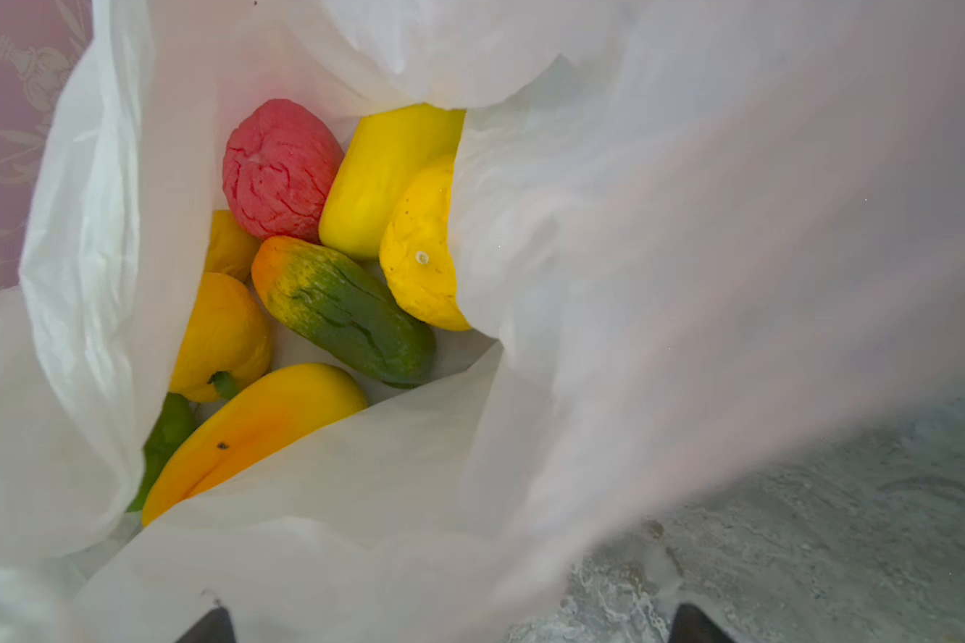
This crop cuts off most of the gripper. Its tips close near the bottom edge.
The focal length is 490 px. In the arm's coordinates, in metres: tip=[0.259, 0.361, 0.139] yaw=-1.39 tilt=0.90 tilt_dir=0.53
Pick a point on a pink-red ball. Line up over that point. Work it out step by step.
Pink-red ball: pixel (280, 166)
Going straight down, the gripper lands at: (562, 590)
Error right in the image ≈ -0.119 m
Error up in the image ≈ 0.192 m
Image right, in the arm's axes = (cos(yaw), sin(yaw)) = (cos(-1.39), sin(-1.39)) = (0.180, -0.984)
Image up, in the arm's axes = (-sin(yaw), cos(yaw)) = (0.984, 0.180)
Move = error right × image right + error up × image up = -0.119 × (0.180, -0.984) + 0.192 × (0.984, 0.180) = (0.168, 0.152) m
New position = tip + move = (0.259, 0.361) + (0.168, 0.152) = (0.427, 0.513) m
Distance to move = √(0.168² + 0.152²) = 0.227 m
Lined up before the move (within 0.02 m)? 0.227 ≥ 0.02, so no
